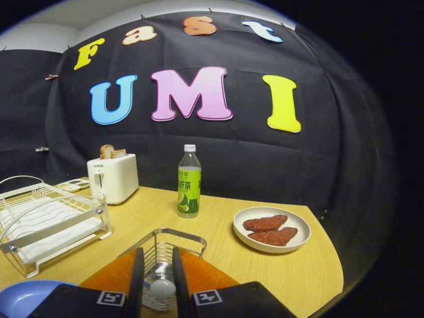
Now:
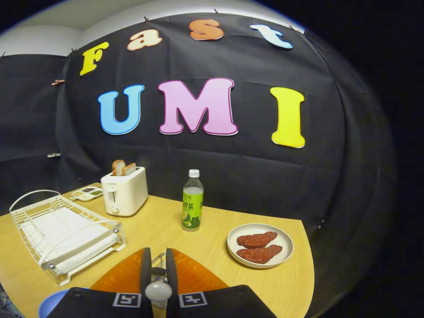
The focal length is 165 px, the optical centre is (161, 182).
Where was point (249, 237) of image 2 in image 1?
[257, 221]
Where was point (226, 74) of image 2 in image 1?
[219, 63]
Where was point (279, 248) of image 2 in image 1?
[294, 230]
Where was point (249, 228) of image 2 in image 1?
[255, 212]
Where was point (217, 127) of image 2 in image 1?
[211, 112]
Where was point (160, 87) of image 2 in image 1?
[153, 75]
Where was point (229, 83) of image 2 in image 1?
[222, 70]
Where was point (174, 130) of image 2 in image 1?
[166, 117]
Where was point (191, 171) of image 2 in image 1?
[187, 146]
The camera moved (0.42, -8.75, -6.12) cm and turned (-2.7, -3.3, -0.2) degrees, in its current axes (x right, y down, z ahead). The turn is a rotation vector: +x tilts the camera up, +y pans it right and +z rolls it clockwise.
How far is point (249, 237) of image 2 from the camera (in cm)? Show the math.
Same point in image 1: (257, 221)
Lens distortion: too large to triangulate
Estimated depth ≈ 39.6 cm
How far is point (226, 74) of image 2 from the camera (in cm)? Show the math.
Same point in image 1: (219, 63)
Lens distortion: too large to triangulate
Estimated depth ≈ 51.4 cm
